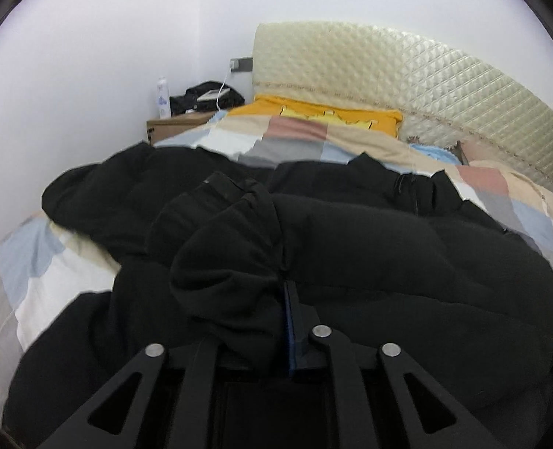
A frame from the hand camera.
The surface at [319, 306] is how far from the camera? 10.6 centimeters
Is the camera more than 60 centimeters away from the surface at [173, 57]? yes
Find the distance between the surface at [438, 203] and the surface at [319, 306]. 28.5 centimeters
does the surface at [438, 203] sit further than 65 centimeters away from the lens no
